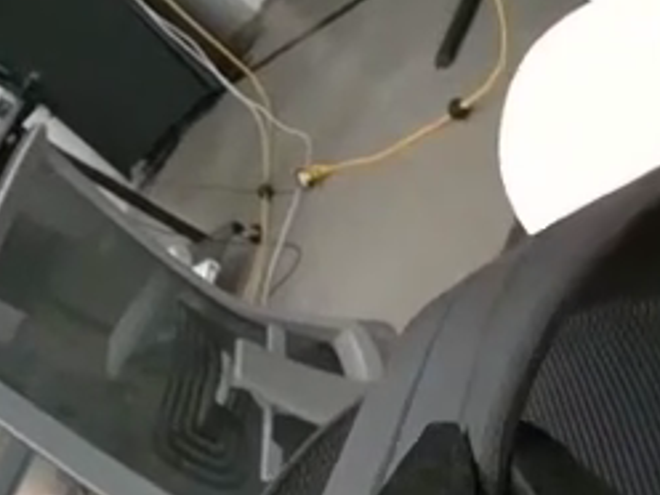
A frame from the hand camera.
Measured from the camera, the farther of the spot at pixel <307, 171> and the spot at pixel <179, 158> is the spot at pixel <179, 158>.
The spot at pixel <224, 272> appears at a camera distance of 3.05 m.
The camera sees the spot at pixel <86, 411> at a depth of 1.01 m.
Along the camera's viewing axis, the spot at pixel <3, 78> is 2.84 m out.
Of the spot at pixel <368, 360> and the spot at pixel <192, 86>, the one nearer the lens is the spot at pixel <368, 360>.
